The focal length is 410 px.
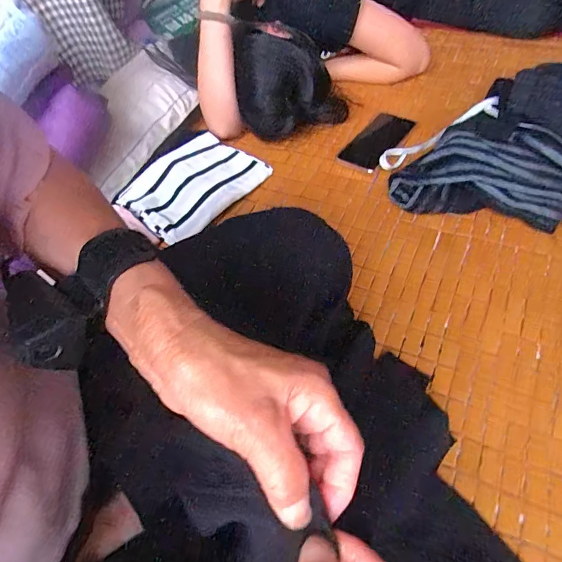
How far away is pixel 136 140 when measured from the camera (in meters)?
0.68

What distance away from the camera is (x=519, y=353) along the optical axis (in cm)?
47.5

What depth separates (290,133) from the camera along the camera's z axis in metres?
0.76

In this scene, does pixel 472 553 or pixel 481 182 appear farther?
pixel 481 182

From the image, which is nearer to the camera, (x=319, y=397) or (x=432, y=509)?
(x=319, y=397)

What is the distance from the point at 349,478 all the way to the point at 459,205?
502 mm

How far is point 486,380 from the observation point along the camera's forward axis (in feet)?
1.50

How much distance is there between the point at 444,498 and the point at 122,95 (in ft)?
2.46

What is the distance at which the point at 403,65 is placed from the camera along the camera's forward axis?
2.656 feet

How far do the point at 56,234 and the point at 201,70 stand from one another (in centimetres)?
57.4

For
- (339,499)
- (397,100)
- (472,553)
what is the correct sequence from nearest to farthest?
(339,499) < (472,553) < (397,100)

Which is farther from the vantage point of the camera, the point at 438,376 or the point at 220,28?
the point at 220,28

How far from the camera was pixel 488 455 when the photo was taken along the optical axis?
0.41 meters

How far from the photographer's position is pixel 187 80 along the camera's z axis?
2.594 ft

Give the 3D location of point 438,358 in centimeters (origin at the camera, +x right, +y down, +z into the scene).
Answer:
(18.2, 9.0, 47.6)

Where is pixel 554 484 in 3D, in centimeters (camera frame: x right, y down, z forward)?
(25.9, 19.2, 39.4)

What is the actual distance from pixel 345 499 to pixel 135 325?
0.14 metres

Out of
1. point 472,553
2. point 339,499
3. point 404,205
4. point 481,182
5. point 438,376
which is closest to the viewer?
point 339,499

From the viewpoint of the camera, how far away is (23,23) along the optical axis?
0.51 m

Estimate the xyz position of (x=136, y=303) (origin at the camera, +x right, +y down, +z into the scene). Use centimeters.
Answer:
(-7.8, 1.2, 22.0)

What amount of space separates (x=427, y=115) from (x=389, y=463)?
667 mm

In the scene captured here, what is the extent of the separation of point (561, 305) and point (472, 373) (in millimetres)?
159

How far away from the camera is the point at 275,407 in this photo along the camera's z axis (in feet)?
0.63
